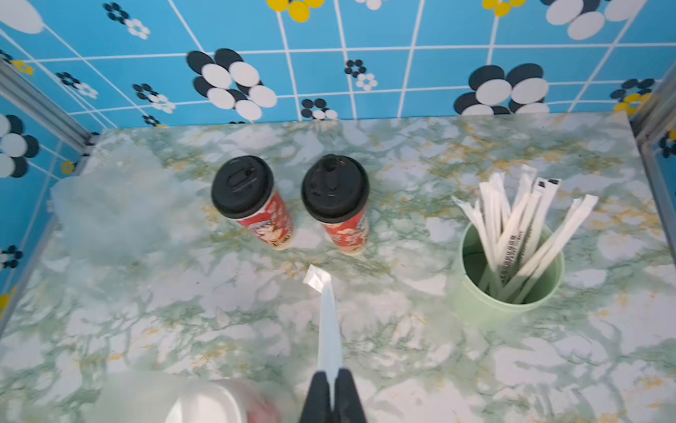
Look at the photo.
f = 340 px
Operator: Can you tell how far point 306,207 is from the camera?
(1) 28 cm (2) 43 cm
Robot: 2
Operator: how far is point 209,228 from point 267,356 in real life
(1) 24 cm (2) 12 cm
Robot: 1
Operator: How far back from the lens is point 338,62?
(1) 26 cm (2) 12 cm (3) 57 cm (4) 6 cm
Robot: 3
